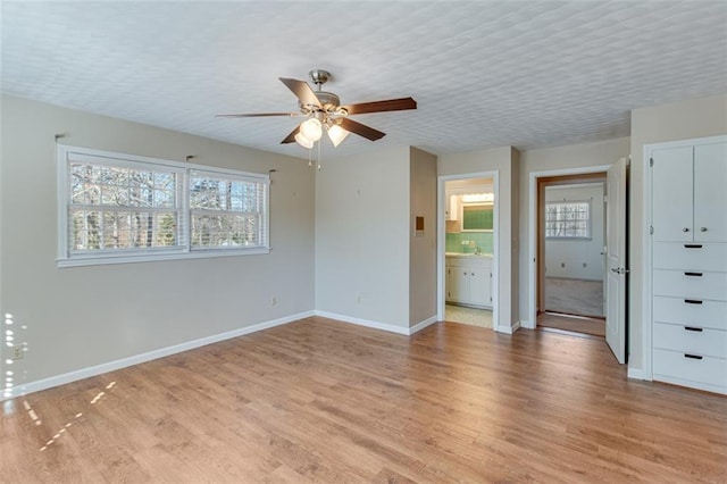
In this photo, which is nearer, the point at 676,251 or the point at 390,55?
the point at 390,55

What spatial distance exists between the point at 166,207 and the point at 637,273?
4828 millimetres

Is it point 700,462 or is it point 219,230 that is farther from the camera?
point 219,230

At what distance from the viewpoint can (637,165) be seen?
3.20 m

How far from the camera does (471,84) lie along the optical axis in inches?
105

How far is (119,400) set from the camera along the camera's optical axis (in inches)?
112

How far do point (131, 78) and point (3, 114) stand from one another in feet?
4.06

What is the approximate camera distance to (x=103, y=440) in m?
2.31

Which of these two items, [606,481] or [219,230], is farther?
[219,230]

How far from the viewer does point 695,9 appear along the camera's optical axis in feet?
5.81

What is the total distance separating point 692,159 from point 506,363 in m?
2.45

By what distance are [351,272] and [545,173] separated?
3.04 m

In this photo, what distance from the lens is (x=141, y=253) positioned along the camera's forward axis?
3.67 meters

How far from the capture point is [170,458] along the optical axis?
6.96 feet

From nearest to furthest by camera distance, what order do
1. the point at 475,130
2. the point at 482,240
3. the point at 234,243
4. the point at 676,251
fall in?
the point at 676,251, the point at 475,130, the point at 234,243, the point at 482,240

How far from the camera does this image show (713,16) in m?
1.82

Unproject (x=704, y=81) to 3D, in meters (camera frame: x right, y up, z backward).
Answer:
(2.53, 1.19, -2.59)

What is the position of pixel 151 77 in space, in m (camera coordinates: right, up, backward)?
(-1.56, 1.21, -2.57)

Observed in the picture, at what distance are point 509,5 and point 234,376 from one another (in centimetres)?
350

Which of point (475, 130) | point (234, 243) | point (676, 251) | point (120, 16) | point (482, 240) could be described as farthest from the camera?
point (482, 240)

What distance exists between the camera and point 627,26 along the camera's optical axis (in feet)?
6.28

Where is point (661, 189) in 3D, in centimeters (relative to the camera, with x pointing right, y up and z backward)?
(265, 47, -311)

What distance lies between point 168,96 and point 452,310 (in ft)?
16.4
